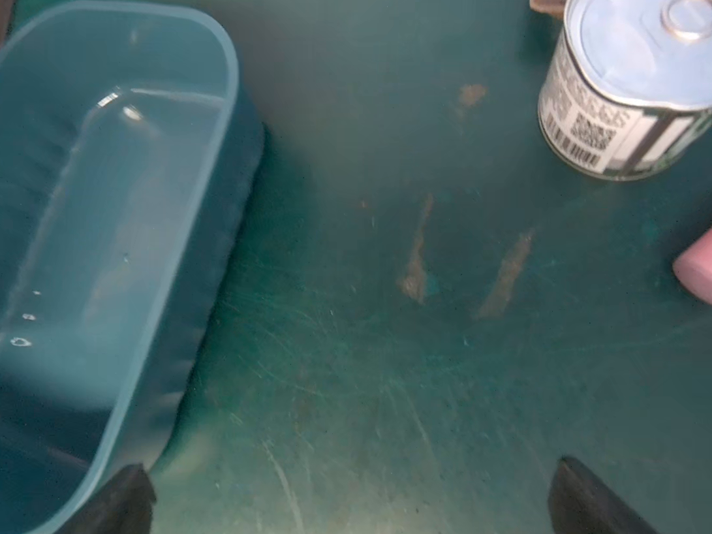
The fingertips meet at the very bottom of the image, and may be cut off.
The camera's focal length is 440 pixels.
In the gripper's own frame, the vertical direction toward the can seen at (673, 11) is up.
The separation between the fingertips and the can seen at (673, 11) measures 215 millimeters.
